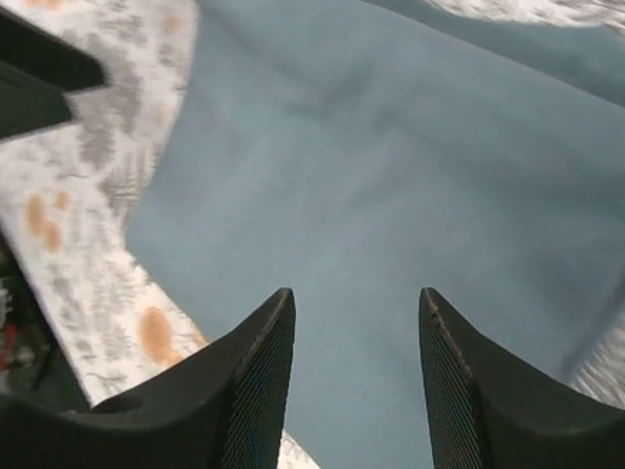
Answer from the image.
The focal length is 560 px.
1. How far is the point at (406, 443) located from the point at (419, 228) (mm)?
107 millimeters.
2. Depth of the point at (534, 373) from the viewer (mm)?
86 millimeters.
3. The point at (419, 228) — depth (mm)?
252 millimeters.
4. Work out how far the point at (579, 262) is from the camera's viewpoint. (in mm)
197 millimeters.
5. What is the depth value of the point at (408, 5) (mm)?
272 millimeters.
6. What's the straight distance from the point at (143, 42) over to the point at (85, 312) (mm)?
229 millimeters.
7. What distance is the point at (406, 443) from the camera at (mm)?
272 millimeters.
